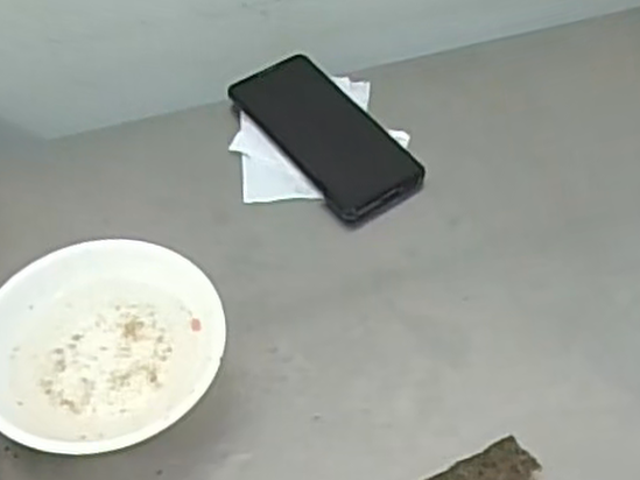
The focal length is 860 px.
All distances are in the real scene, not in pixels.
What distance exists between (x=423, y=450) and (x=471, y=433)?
0.032 m

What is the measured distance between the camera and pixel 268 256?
1.992 feet

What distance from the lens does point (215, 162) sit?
674 mm

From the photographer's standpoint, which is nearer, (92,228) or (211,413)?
(211,413)

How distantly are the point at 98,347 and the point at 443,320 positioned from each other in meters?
0.223

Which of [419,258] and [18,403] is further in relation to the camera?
[419,258]

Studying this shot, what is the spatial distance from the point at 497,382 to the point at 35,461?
283 millimetres

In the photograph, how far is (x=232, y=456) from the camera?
1.699 ft

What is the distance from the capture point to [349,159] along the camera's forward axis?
0.662 m

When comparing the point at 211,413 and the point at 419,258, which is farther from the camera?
the point at 419,258

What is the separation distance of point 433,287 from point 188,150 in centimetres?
23.1

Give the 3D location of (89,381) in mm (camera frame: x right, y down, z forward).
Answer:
(-141, 87, 535)

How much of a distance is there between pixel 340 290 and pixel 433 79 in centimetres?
22.2

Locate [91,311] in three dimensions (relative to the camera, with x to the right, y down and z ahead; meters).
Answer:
(-0.147, 0.046, 0.562)

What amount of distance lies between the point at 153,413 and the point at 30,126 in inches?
12.03

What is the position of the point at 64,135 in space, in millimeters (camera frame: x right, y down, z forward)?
(-211, -86, 723)

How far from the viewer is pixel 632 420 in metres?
0.524

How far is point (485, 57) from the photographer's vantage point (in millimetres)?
726

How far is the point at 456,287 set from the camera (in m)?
0.590

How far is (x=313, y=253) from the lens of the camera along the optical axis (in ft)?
2.007

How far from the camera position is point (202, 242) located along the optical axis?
2.003 ft
